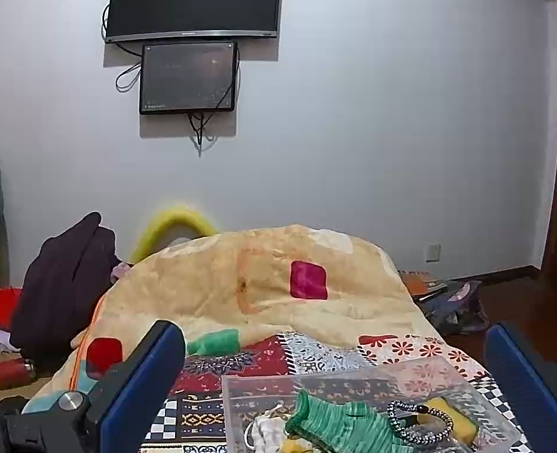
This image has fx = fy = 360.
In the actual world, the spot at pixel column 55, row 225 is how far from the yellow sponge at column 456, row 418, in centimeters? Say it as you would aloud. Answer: one hundred sixty-nine centimetres
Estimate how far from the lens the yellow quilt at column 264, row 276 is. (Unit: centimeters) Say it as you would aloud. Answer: seventy-seven centimetres
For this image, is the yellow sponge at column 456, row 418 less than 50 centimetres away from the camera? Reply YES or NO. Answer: YES
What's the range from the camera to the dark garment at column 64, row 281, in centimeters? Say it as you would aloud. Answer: seventy-three centimetres
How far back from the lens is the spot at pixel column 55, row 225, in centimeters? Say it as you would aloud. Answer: one hundred forty-five centimetres
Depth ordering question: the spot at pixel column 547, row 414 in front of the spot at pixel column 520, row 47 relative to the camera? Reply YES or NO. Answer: YES
